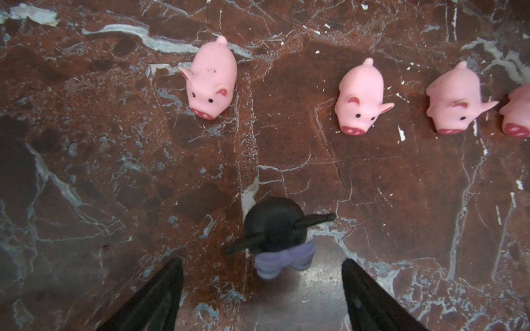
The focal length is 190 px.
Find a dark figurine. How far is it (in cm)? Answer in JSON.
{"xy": [277, 223], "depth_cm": 9.5}
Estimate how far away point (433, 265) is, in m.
0.149
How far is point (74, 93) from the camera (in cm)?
13.4
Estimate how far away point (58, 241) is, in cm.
12.3
